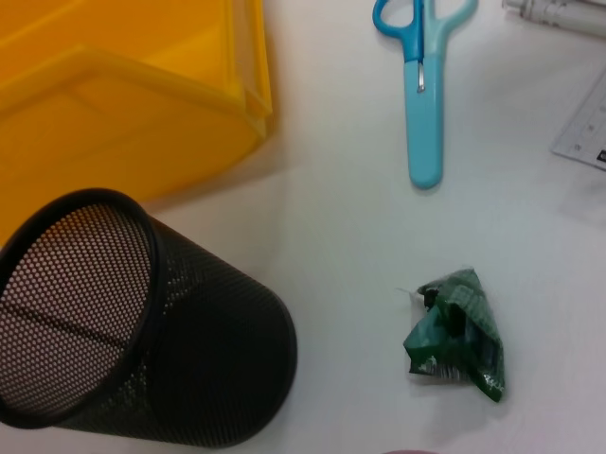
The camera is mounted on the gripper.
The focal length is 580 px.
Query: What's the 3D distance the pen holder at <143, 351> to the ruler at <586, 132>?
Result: 18.4 centimetres
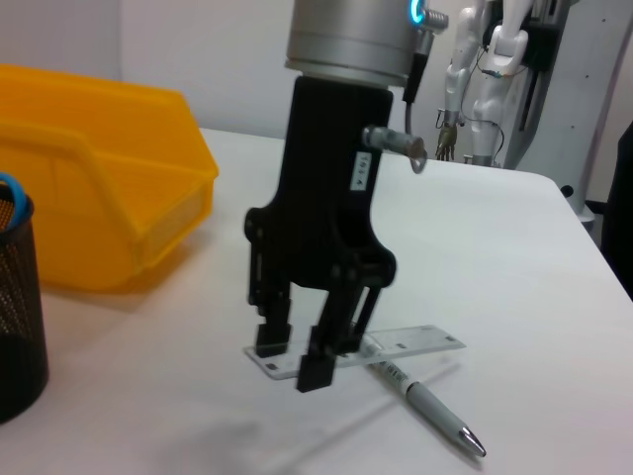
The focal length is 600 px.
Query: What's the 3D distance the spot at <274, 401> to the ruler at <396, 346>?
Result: 8.0 centimetres
